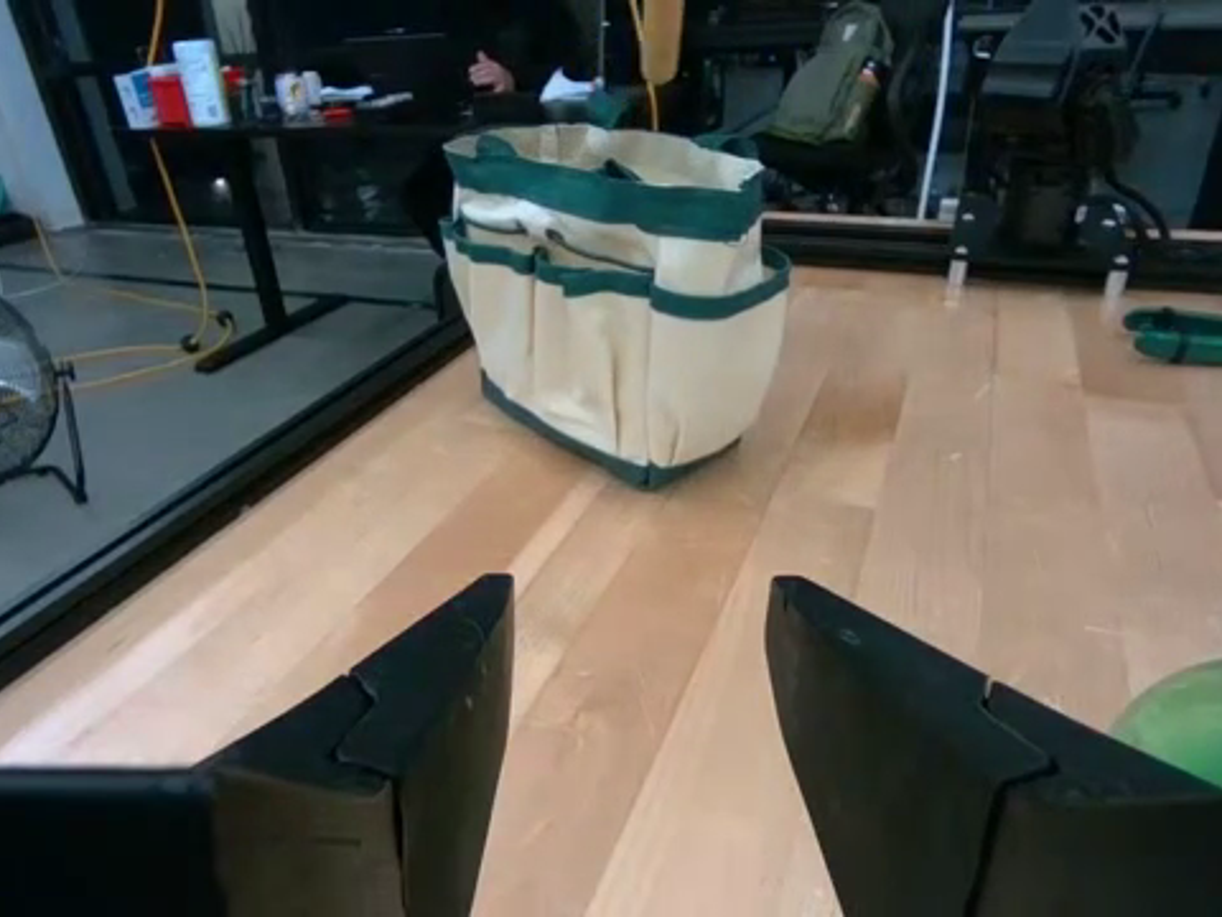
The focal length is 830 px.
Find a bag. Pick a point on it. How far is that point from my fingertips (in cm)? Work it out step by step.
Where the fingertips would meet: at (639, 610), depth ≈ 11.0 cm
Bag: at (619, 284), depth ≈ 35.7 cm
Ahead = object depth - fingertip depth = 35.7 - 11.0 = 24.7 cm
Right of the fingertips ≈ 1.5 cm
Down from the fingertips ≈ -9.8 cm
Straight-line distance = sqrt(ahead^2 + right^2 + down^2) = sqrt(24.7^2 + 1.5^2 + (-9.8)^2) = 26.6 cm
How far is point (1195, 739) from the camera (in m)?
0.189
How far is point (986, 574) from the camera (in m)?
0.324
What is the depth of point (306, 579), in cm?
34.5
